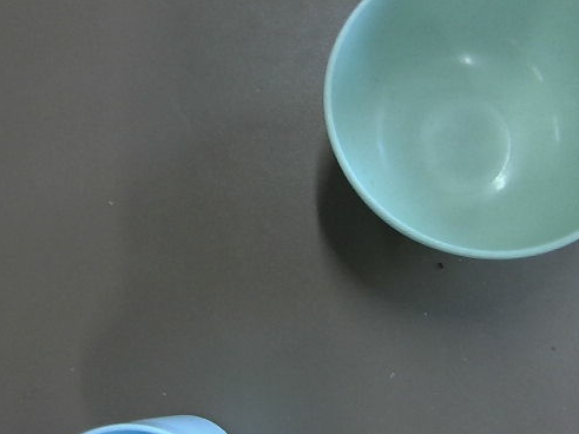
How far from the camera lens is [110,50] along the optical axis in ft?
0.981

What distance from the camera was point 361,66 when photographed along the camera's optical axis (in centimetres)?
25.0

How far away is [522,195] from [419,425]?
4.69 inches

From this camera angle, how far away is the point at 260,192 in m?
0.280

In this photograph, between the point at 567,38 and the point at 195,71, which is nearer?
the point at 567,38

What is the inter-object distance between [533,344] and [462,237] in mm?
68

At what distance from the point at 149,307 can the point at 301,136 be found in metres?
0.116

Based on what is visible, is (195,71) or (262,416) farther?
(195,71)

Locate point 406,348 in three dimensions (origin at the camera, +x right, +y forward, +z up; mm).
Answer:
(56, 261, -64)

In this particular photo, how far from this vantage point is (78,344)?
0.270m

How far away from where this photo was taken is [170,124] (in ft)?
0.949

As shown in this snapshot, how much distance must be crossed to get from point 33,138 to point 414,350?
0.736ft

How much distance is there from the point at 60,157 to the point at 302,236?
133 mm

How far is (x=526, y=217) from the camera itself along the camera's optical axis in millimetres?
243

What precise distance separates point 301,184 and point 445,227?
7.5cm

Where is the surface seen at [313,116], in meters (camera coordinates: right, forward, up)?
(0.012, 0.286, 0.053)

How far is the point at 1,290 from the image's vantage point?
0.277 m

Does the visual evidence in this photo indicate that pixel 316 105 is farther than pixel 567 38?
Yes

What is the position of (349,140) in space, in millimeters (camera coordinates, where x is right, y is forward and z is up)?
(26, 237, 33)

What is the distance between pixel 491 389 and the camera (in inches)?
10.05

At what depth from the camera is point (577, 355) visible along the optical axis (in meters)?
0.256
